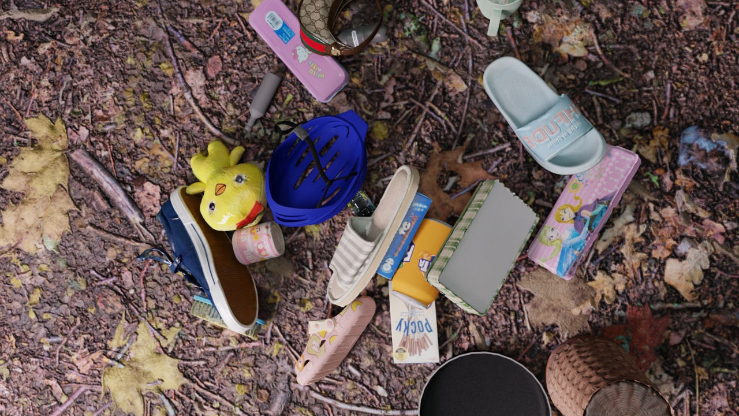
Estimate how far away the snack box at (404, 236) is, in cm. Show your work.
Edges: (425, 195), (383, 277)
Real size across the line of sight ~ 15.8 cm
Apparent size = sqrt((425 - 383)**2 + (277 - 195)**2) = 92 px
Focal length ~ 530 px
Depth = focal length * real size / apparent size = 530 * 15.8 / 92 = 91.0 cm
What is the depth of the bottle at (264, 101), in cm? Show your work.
Edges: (274, 74), (246, 130)
Real size across the line of sight ~ 11.6 cm
Apparent size = sqrt((274 - 246)**2 + (130 - 74)**2) = 63 px
Depth = focal length * real size / apparent size = 530 * 11.6 / 63 = 97.6 cm
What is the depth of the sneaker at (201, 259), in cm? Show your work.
Edges: (166, 202), (252, 328)
Real size across the line of sight ~ 27.5 cm
Apparent size = sqrt((252 - 166)**2 + (328 - 202)**2) = 153 px
Depth = focal length * real size / apparent size = 530 * 27.5 / 153 = 95.3 cm
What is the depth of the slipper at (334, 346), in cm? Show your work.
Edges: (364, 296), (302, 385)
Real size across the line of sight ~ 19.4 cm
Apparent size = sqrt((364 - 302)**2 + (385 - 296)**2) = 108 px
Depth = focal length * real size / apparent size = 530 * 19.4 / 108 = 95.2 cm
